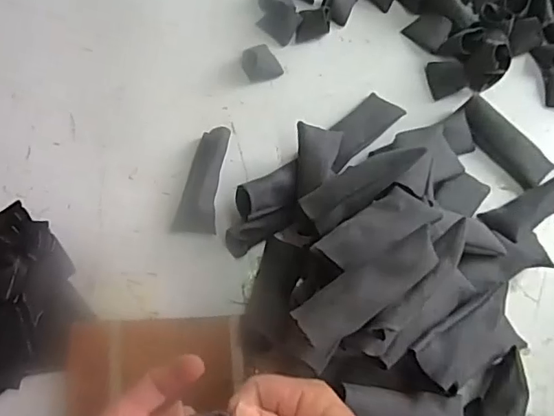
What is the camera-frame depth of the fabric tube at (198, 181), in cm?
48.5
